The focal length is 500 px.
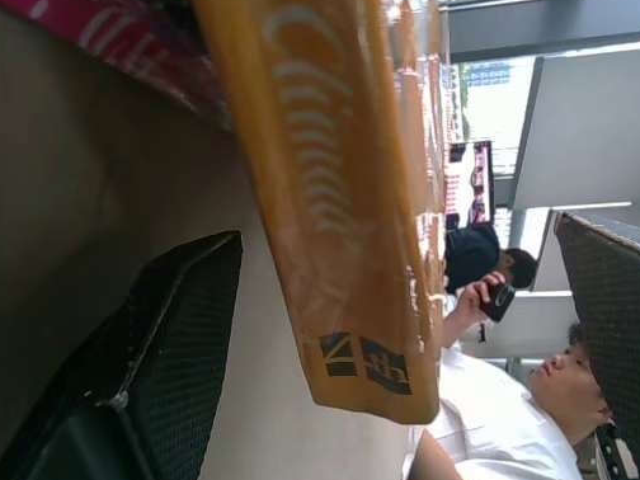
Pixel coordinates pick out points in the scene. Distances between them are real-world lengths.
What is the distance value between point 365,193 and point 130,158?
0.04 meters

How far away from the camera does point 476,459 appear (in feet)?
3.01

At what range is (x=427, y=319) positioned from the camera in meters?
0.08

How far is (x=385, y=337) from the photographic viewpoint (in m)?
0.09

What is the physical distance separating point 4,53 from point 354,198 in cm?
5.6

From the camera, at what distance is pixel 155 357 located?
0.06 meters

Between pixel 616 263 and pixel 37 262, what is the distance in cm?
8.8

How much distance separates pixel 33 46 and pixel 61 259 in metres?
0.03

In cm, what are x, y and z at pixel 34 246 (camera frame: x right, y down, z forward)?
(-4.2, 0.1, 7.6)

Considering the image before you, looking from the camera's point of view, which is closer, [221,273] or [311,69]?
[311,69]

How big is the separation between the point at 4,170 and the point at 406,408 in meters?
0.08

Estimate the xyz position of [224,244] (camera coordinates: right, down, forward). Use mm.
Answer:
(-16, 1, 88)

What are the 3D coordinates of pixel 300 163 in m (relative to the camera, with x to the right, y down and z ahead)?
(-0.003, -0.010, 0.068)

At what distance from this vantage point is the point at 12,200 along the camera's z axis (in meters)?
0.07

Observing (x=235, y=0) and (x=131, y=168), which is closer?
(x=235, y=0)

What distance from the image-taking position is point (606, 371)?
0.08m

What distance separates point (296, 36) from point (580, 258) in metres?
0.07

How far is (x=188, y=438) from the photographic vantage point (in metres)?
0.07

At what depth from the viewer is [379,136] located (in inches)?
2.48

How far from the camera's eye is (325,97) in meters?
0.06

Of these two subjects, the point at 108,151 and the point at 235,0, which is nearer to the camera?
the point at 235,0
